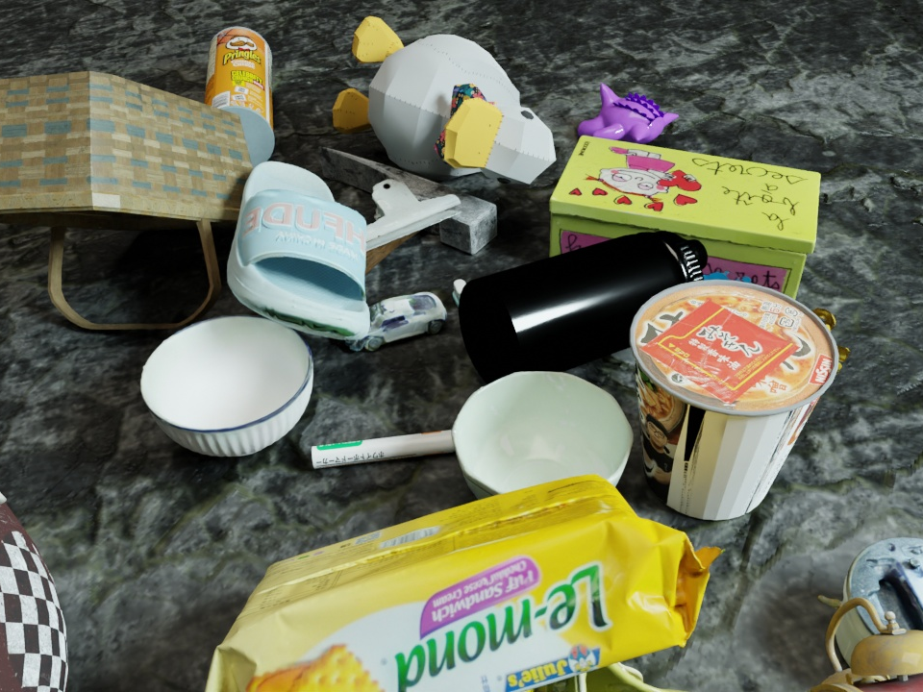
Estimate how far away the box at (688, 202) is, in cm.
78.3
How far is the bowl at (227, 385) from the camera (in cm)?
63.9
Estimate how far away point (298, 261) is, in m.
0.665
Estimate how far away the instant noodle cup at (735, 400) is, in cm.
57.6
